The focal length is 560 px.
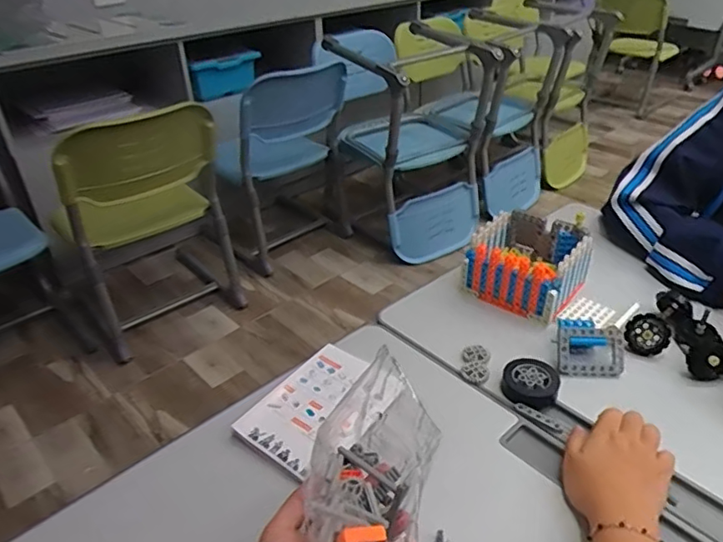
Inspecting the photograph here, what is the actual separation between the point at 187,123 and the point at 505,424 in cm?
110.4

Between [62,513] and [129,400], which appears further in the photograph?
[129,400]

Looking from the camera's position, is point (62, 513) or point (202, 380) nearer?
point (62, 513)

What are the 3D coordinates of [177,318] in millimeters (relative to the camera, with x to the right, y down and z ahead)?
(-561, 143, 1711)

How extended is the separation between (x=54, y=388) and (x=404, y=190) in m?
1.34

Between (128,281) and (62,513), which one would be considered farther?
(128,281)

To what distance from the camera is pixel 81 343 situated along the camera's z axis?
1.58 metres

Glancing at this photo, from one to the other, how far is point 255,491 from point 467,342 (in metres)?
0.28

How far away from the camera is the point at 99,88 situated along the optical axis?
1.84 metres

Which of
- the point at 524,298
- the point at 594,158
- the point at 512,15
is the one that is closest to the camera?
the point at 524,298

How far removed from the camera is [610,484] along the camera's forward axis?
0.45 meters

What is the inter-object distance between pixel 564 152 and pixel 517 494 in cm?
194.9

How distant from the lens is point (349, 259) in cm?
200.2

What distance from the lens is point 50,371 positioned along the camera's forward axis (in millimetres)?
1499

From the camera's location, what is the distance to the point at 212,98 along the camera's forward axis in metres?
2.04

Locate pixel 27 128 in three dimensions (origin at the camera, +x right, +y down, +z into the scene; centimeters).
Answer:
(-110.9, -47.4, 187.8)

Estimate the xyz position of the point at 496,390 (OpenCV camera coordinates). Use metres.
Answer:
(0.148, 0.130, 0.606)

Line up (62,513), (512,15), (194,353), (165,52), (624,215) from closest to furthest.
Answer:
(62,513) → (624,215) → (194,353) → (165,52) → (512,15)

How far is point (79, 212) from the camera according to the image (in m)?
1.33

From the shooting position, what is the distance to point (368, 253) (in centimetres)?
200.4

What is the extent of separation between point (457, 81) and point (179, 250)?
1.28 meters

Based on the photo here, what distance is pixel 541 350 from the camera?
0.66m

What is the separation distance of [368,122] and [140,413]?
1144mm
